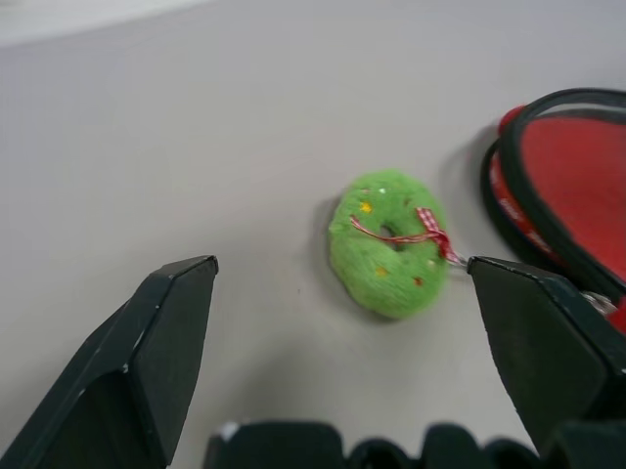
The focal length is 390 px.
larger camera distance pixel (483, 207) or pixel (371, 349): pixel (483, 207)
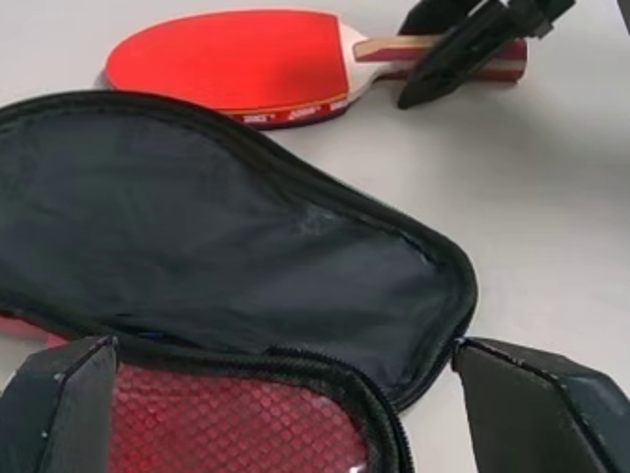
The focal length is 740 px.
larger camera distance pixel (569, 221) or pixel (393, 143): pixel (393, 143)
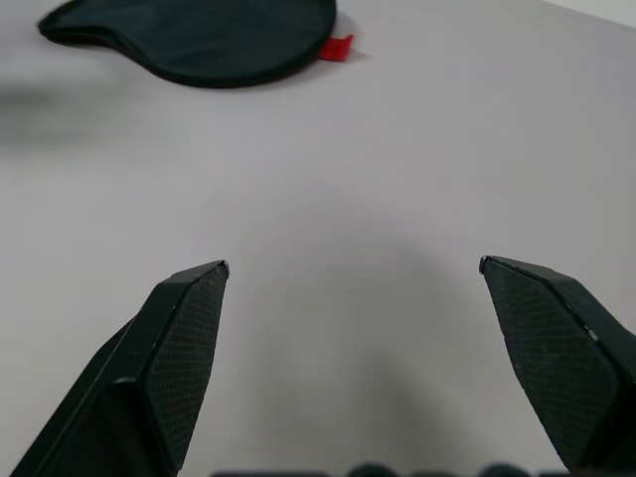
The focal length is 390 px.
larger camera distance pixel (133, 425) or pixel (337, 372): pixel (337, 372)
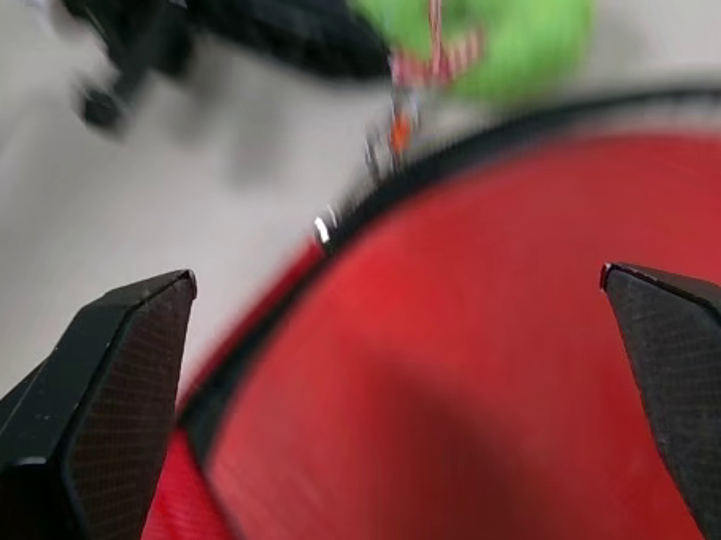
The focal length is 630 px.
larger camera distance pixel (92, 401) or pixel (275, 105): pixel (275, 105)
